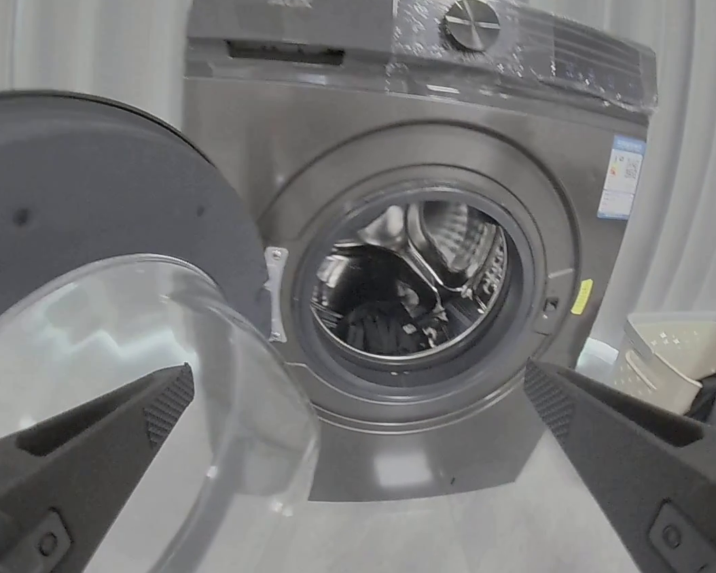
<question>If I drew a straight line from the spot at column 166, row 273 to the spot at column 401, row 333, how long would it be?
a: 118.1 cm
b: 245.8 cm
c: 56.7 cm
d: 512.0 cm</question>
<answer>c</answer>
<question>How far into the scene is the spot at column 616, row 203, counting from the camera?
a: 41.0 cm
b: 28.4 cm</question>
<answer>a</answer>
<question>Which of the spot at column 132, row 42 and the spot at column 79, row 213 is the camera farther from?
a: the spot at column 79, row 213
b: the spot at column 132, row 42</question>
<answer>b</answer>
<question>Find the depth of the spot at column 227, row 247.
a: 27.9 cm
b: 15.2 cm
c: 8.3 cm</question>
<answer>a</answer>
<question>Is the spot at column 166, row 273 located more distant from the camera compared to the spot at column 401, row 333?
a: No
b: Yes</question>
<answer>a</answer>
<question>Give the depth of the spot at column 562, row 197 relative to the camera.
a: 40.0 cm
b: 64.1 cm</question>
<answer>a</answer>
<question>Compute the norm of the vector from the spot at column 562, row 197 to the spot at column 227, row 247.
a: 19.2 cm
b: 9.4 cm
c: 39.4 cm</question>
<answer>c</answer>
